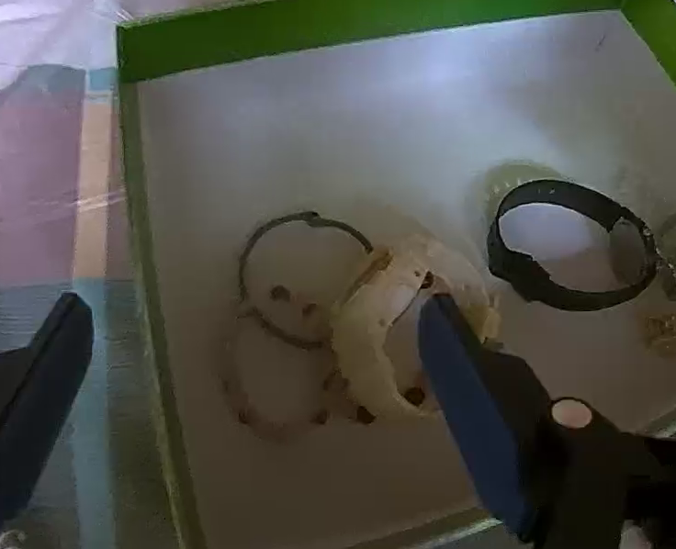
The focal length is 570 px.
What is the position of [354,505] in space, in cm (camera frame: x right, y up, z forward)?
(0.9, -8.9, 20.5)

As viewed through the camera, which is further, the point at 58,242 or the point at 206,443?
the point at 58,242

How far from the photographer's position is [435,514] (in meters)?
0.206

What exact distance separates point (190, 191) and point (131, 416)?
0.103 metres

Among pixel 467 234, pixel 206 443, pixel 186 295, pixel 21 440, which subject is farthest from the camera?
pixel 467 234

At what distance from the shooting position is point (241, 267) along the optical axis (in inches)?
9.24

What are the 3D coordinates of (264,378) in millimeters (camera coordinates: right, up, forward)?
(-28, -42, 220)

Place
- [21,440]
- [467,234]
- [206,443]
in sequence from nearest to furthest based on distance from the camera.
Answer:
[21,440] < [206,443] < [467,234]

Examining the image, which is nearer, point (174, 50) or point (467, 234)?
point (174, 50)

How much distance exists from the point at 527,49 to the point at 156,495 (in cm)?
27.8

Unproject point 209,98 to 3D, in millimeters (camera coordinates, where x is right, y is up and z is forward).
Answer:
(-58, 80, 245)

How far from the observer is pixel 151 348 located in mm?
153

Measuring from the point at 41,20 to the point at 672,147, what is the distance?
14.87 inches

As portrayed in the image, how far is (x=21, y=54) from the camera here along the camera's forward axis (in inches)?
10.64

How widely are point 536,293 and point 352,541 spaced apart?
126 mm

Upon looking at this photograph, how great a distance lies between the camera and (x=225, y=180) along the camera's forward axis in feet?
0.819

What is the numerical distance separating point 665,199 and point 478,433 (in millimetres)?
241

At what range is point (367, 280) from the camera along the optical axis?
19.6cm

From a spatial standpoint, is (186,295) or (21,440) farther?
(186,295)

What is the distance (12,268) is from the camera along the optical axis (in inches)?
8.81

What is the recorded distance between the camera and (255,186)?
25.0cm

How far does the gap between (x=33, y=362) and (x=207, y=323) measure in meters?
0.139

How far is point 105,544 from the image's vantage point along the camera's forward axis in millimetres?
189
